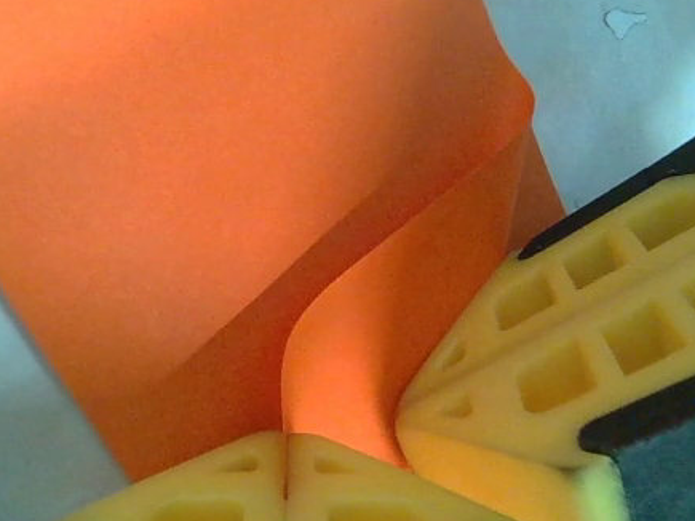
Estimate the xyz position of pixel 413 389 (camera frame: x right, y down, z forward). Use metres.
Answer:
(0.011, 0.021, 0.106)

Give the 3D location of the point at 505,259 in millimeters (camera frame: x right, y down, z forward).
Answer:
(29, 0, 120)

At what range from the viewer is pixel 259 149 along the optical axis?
0.092m

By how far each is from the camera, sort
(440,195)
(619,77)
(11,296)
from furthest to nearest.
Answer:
(619,77) → (440,195) → (11,296)

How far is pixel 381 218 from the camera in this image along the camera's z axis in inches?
4.19

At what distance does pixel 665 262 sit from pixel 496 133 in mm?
44

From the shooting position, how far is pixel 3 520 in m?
0.073

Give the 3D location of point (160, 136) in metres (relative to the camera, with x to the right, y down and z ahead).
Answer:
(-0.025, -0.017, 0.083)

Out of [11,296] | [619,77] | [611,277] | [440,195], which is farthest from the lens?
[619,77]

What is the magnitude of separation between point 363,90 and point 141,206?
0.042 meters

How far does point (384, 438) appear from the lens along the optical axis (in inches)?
4.21

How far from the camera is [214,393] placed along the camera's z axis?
3.52 inches

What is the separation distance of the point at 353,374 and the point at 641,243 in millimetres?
48

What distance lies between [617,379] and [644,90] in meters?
0.099

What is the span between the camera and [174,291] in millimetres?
85

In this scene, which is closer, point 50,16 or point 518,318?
point 50,16

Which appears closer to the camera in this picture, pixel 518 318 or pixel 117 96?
pixel 117 96

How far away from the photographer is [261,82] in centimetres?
9.2

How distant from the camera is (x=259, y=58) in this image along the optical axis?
0.091 meters

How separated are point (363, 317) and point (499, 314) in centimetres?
2.3

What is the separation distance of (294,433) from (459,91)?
0.067 m

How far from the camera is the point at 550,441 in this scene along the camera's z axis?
78 millimetres

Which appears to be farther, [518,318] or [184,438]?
[518,318]
